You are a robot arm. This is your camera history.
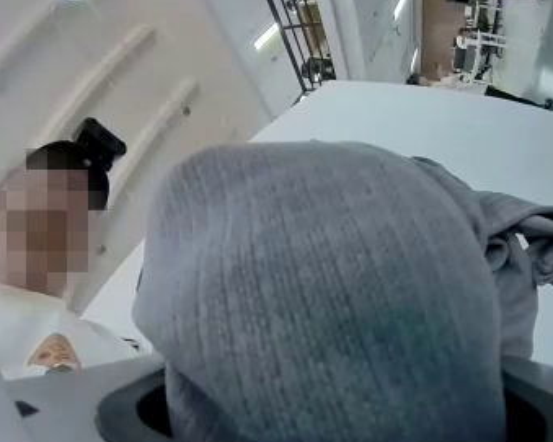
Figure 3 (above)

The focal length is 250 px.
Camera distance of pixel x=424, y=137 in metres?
That's 1.3 m.
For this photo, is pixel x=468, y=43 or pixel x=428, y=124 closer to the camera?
It's pixel x=428, y=124.
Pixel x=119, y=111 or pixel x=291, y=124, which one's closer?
That would be pixel x=291, y=124.
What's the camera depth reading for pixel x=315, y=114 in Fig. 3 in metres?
Around 1.8 m.
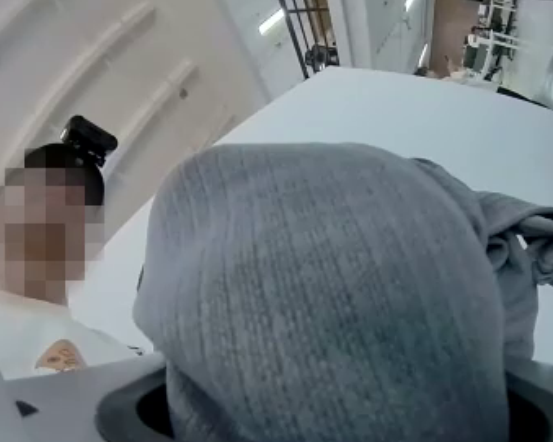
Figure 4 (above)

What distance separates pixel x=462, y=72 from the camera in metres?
The camera is 1.8 m from pixel x=462, y=72.
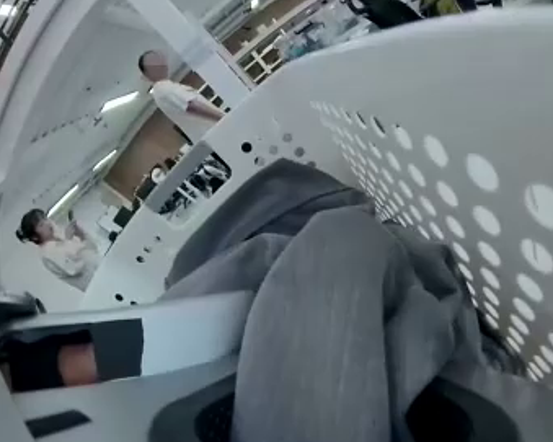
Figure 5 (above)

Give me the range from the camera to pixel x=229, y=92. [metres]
It's 2.1 m away.
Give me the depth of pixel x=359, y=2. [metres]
Somewhere near 1.0 m.
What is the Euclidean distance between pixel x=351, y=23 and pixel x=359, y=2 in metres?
About 1.2 m apart.
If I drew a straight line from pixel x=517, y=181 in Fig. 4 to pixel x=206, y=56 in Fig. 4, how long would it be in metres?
It comes to 6.2 m.
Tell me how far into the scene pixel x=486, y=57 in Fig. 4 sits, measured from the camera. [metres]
About 4.1 m.
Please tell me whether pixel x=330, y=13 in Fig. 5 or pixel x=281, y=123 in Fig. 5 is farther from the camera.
Pixel x=330, y=13 in Fig. 5 is further away.
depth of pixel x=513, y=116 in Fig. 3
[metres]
1.1 m.
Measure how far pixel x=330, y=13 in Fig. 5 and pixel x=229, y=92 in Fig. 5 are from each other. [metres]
roughly 1.2 m
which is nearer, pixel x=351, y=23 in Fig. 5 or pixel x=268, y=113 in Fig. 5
Pixel x=268, y=113 in Fig. 5 is the nearer one.
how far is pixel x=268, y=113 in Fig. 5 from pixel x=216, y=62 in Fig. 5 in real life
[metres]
The distance is about 2.3 m.
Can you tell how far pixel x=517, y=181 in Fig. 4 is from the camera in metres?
Depth: 0.8 m.
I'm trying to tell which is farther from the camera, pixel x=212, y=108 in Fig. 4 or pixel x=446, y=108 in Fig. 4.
Pixel x=212, y=108 in Fig. 4 is more distant.
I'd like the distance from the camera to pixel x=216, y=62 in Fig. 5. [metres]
Approximately 2.0 m.
